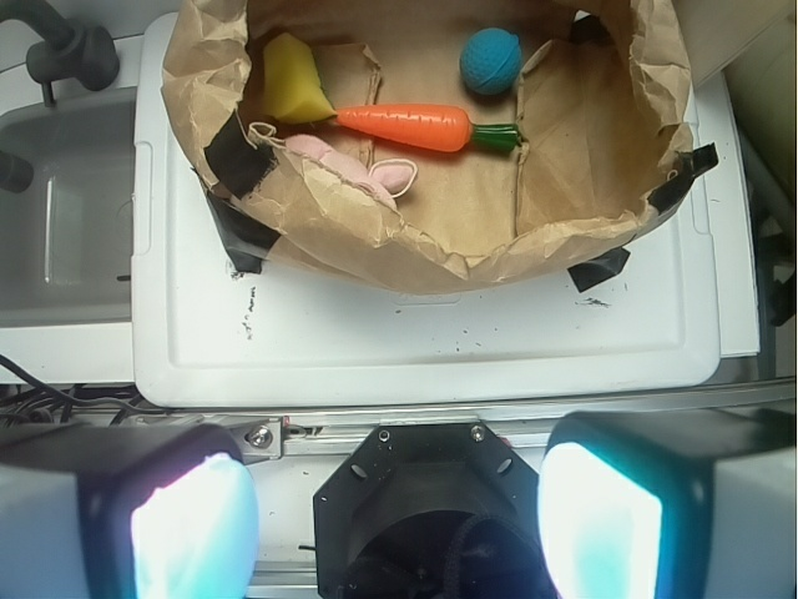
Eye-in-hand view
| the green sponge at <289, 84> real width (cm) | 3.7 |
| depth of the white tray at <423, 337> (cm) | 27.4 |
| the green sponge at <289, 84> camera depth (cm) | 25.4 |
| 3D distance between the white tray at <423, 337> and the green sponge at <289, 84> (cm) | 18.3 |
